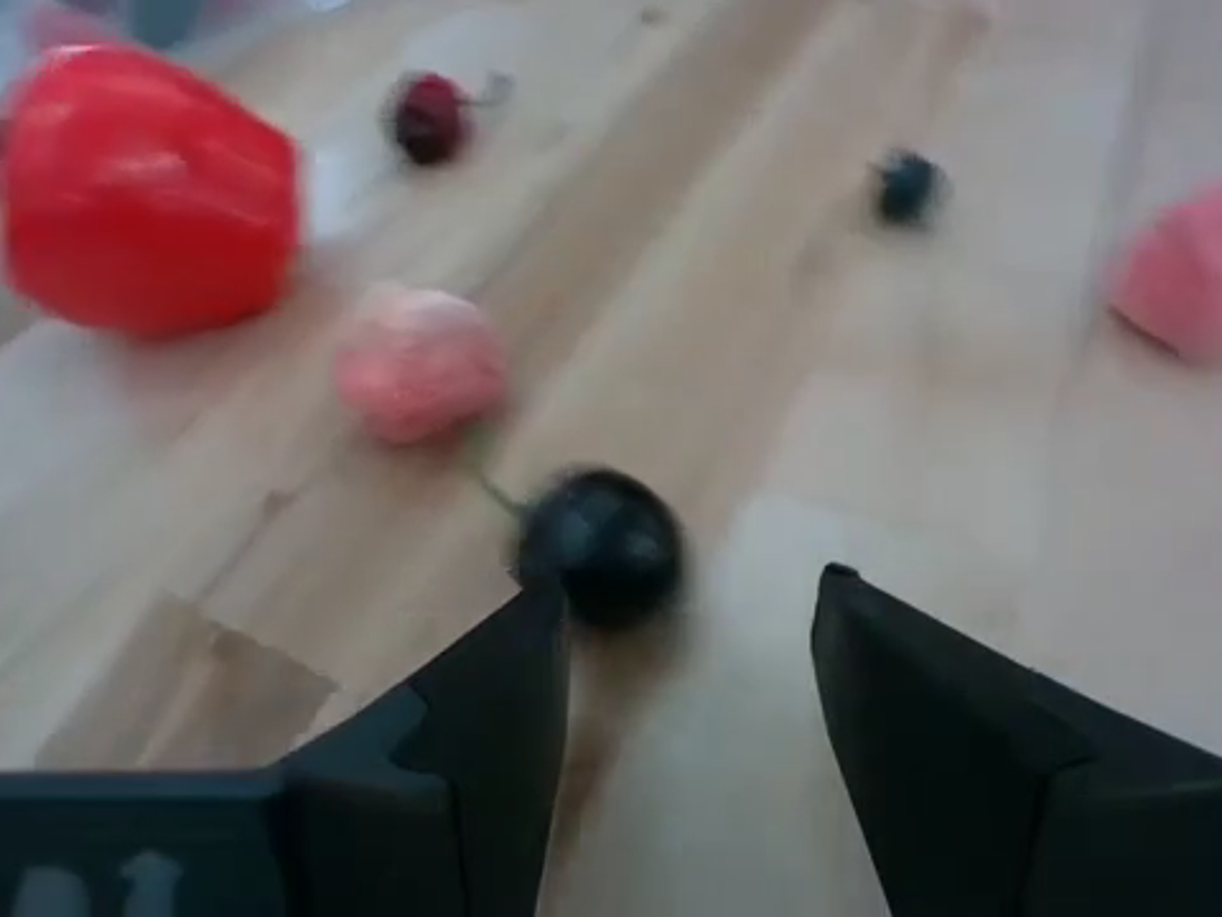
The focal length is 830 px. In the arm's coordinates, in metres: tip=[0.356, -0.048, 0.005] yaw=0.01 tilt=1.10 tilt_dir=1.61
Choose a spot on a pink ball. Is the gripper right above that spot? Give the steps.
Pink ball: at (1202, 271)
Going straight down, the gripper lands at: (685, 674)
Offset right in the image ~ 0.095 m
Offset up in the image ~ 0.062 m
Image right, in the arm's axes = (cos(yaw), sin(yaw)) = (cos(0.01), sin(0.01)) = (1.000, 0.010)
Image up, in the arm's axes = (-sin(yaw), cos(yaw)) = (-0.010, 1.000)
Move = offset right * image right + offset up * image up = 0.095 * (1.000, 0.010) + 0.062 * (-0.010, 1.000) = (0.094, 0.063) m
Goal = tip + move = (0.356, -0.048) + (0.094, 0.063) = (0.450, 0.015) m
Length of the move = sqrt(0.094**2 + 0.063**2) = 0.113 m
Lined up (within 0.02 m)? 0.113 >= 0.02, so no
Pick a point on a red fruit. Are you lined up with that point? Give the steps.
Red fruit: at (138, 174)
Going straight down, the gripper lands at: (685, 674)
Offset right in the image ~ -0.096 m
Offset up in the image ~ 0.083 m
Image right, in the arm's axes = (cos(yaw), sin(yaw)) = (cos(0.01), sin(0.01)) = (1.000, 0.010)
Image up, in the arm's axes = (-sin(yaw), cos(yaw)) = (-0.010, 1.000)
Move = offset right * image right + offset up * image up = -0.096 * (1.000, 0.010) + 0.083 * (-0.010, 1.000) = (-0.097, 0.082) m
Goal = tip + move = (0.356, -0.048) + (-0.097, 0.082) = (0.259, 0.034) m
Length of the move = sqrt((-0.097)**2 + 0.082**2) = 0.127 m
Lined up (within 0.02 m)? 0.127 >= 0.02, so no
